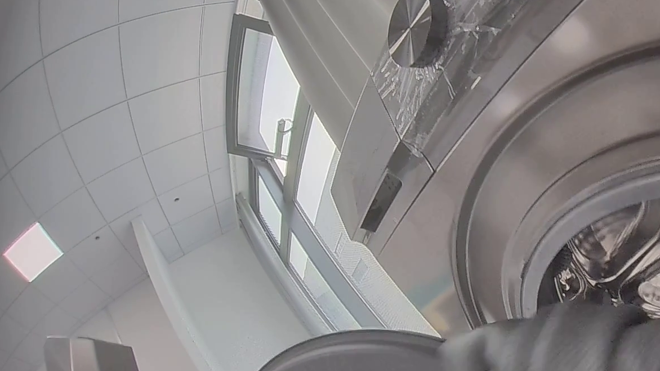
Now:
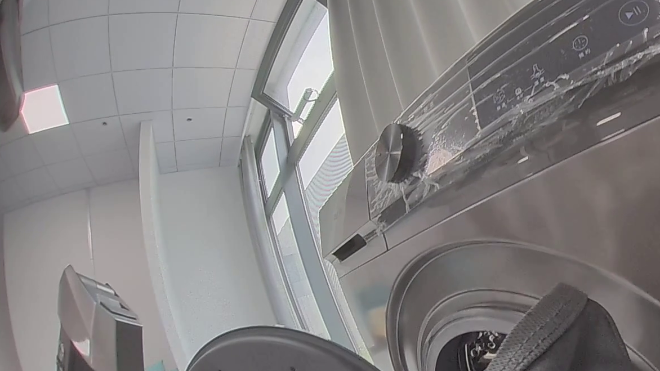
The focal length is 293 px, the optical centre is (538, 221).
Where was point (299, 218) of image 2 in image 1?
[318, 254]
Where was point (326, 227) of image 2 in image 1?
[343, 204]
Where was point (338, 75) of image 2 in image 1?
[306, 89]
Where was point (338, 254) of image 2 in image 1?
[368, 224]
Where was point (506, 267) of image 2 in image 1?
[622, 101]
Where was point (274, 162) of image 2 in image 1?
[273, 208]
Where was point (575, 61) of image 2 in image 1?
out of view
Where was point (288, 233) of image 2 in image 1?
[313, 273]
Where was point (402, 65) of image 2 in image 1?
[369, 45]
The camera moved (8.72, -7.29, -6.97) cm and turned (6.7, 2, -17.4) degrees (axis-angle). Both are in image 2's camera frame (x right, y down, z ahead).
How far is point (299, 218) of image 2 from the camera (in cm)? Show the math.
Match in image 1: (318, 254)
Lens distortion: too large to triangulate
Depth ~ 227.4 cm
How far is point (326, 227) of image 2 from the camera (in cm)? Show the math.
Match in image 1: (343, 204)
Lens distortion: too large to triangulate
Depth ~ 39.7 cm
